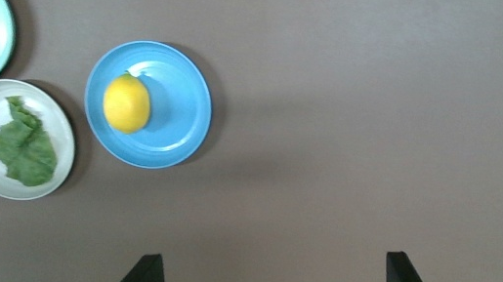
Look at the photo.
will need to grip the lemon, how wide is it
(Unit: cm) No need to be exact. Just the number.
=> 7
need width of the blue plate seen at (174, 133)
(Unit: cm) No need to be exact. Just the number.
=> 20
